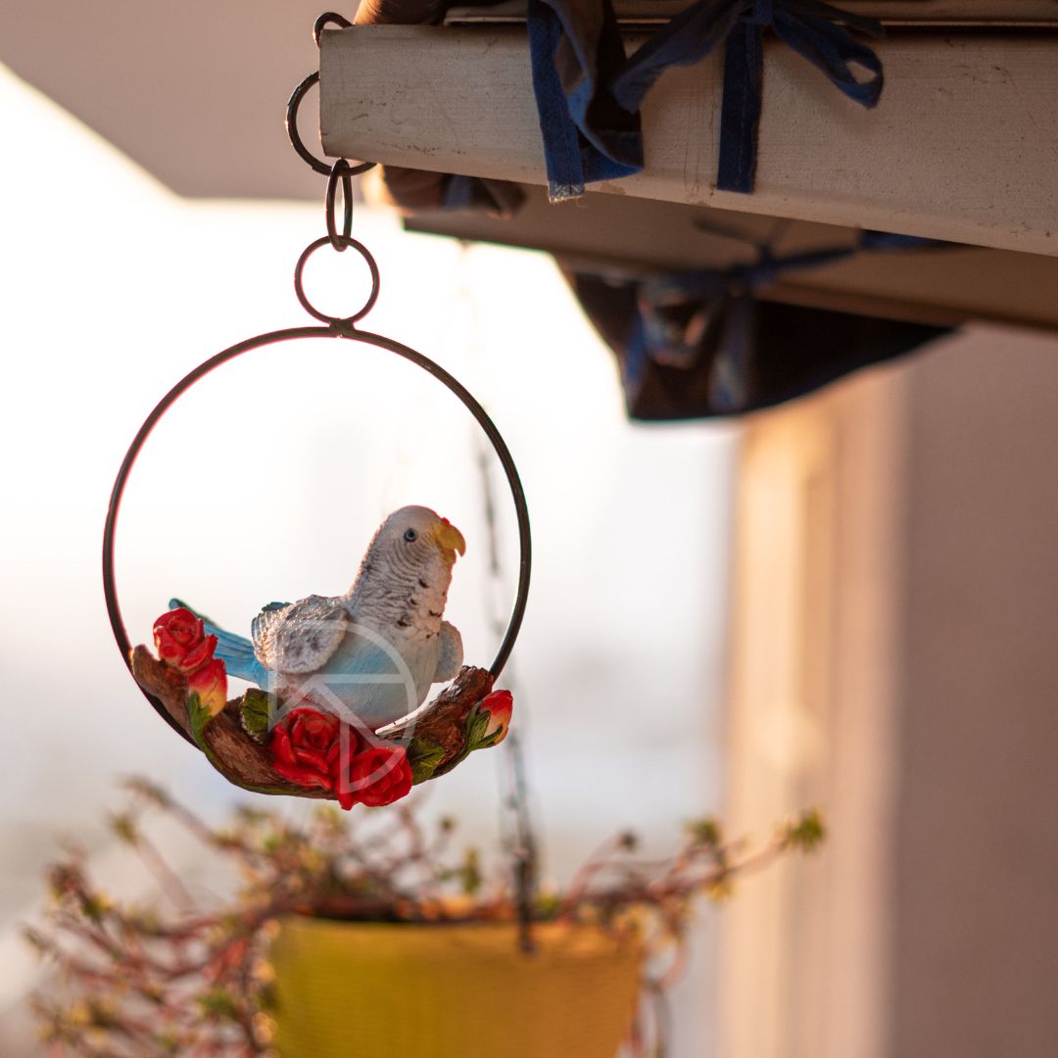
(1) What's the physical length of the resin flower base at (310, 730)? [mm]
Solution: 134 millimeters end to end.
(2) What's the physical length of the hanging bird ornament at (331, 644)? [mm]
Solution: 293 millimeters end to end.
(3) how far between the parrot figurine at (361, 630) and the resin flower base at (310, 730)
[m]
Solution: Close to 0.045 meters.
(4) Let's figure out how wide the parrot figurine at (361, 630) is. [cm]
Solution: Somewhere near 5.1 centimeters.
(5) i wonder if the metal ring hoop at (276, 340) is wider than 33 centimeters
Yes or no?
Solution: No
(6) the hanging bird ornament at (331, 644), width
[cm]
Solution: Something like 15.3 centimeters.
